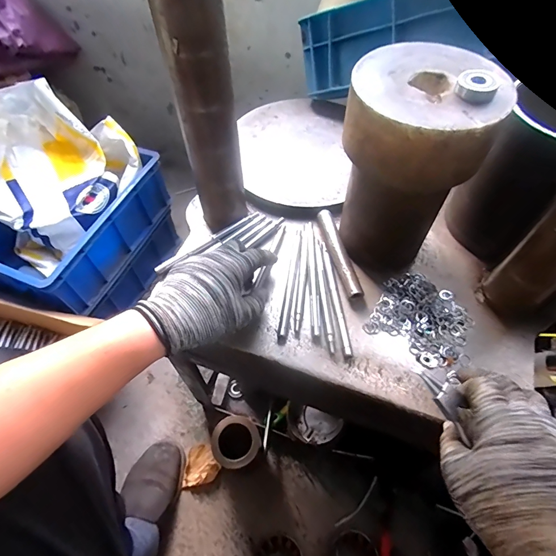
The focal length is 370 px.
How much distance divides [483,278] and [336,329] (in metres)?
0.210

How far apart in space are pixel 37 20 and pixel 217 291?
39.16 inches

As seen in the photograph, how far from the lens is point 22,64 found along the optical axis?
0.918 meters

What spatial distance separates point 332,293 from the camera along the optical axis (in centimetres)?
46.4

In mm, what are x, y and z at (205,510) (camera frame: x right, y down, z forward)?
(-140, 452, 714)

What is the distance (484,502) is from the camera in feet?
0.909

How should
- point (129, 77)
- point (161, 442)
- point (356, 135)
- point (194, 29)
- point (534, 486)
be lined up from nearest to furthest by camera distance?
point (534, 486)
point (194, 29)
point (356, 135)
point (161, 442)
point (129, 77)

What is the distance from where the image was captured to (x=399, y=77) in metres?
0.349

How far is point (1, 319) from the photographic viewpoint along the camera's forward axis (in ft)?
2.528

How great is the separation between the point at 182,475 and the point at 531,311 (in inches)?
26.30

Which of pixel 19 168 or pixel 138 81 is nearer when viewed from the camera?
pixel 19 168

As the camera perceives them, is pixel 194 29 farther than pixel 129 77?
No

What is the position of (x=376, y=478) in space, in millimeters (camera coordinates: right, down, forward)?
(196, 399, 731)

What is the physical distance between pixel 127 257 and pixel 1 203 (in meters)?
0.278

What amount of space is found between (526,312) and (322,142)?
378mm

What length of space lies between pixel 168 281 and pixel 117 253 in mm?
498

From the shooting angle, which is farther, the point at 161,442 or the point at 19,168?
the point at 19,168

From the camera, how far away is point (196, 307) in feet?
1.218

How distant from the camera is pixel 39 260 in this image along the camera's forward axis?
79.9 cm

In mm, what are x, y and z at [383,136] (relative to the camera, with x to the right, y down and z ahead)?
(95, -127, 331)

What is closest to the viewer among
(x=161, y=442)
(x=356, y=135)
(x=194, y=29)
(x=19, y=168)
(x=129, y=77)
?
(x=194, y=29)

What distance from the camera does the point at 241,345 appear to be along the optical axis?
1.414 ft

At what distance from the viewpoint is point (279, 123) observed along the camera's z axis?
2.052 ft
